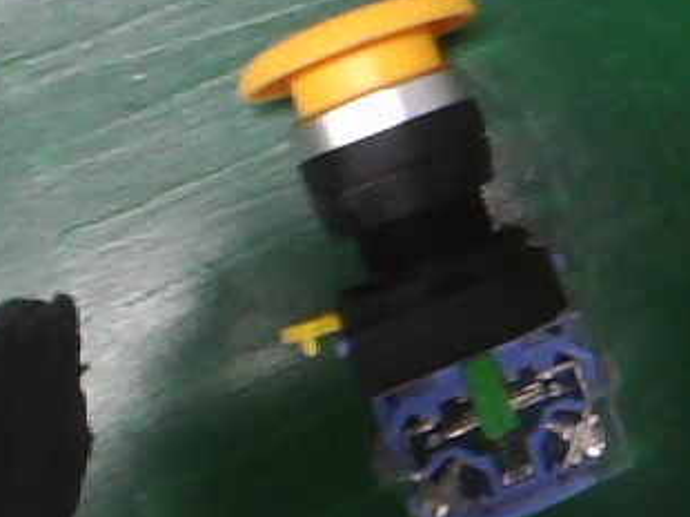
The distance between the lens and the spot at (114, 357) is 7.4 in.
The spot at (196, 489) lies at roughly 7.4 in from the camera.
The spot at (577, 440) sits 6.7 in from the camera.
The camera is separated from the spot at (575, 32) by 7.5 in.
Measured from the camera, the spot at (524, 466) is 6.7 in away.
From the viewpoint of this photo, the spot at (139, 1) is 7.5 in away.
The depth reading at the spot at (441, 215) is 6.6 in.
